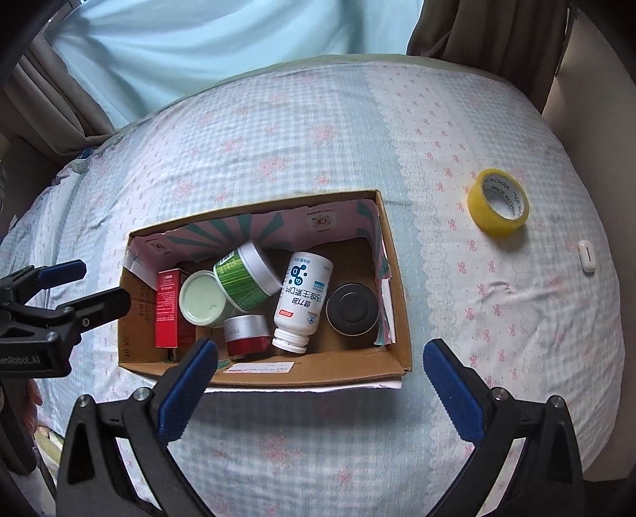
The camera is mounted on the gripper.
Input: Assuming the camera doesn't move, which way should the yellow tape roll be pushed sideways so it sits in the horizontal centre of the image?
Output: Left.
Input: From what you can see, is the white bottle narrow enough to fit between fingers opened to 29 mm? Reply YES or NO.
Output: NO.
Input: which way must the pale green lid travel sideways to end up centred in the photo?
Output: Right.
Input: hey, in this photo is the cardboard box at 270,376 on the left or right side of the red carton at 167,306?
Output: Right.
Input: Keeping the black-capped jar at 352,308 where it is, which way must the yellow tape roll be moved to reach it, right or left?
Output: Left.
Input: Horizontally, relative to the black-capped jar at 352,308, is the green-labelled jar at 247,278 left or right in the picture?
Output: Left.
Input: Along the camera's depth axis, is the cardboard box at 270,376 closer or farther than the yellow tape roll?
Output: Closer.
